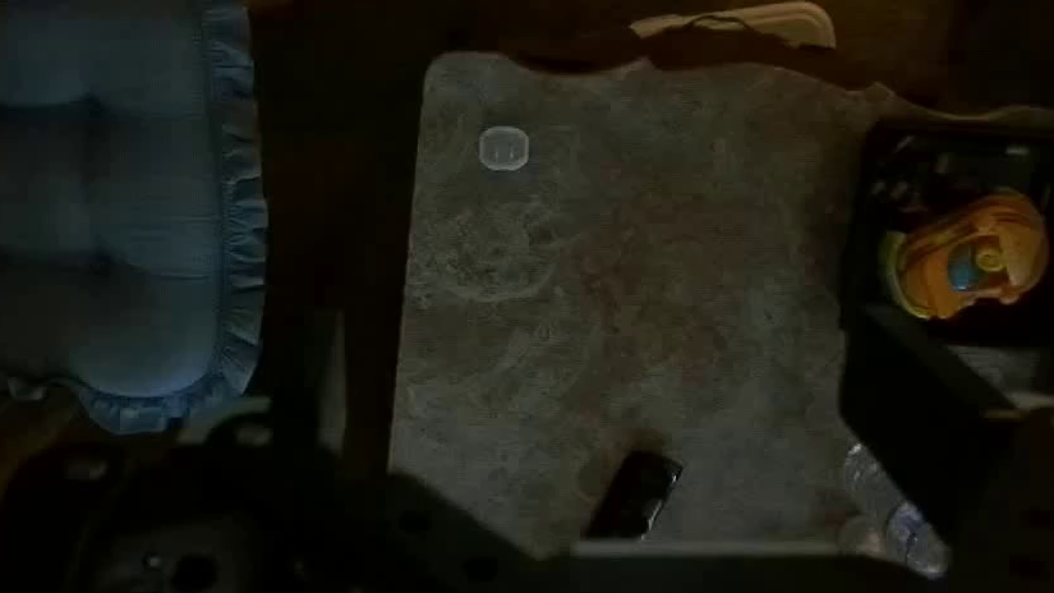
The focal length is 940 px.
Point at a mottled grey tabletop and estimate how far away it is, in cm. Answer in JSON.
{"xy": [621, 265], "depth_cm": 77.8}
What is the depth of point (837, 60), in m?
0.756
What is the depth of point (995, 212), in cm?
68.6
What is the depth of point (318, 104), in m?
1.365
